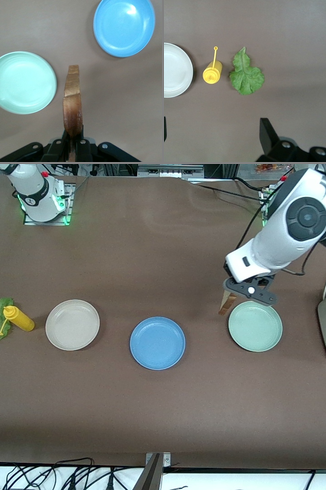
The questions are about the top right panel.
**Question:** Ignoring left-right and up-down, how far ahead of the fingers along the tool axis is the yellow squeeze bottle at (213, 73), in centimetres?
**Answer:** 26.9 cm

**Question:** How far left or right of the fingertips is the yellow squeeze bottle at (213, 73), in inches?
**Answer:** Left: 0.7 in

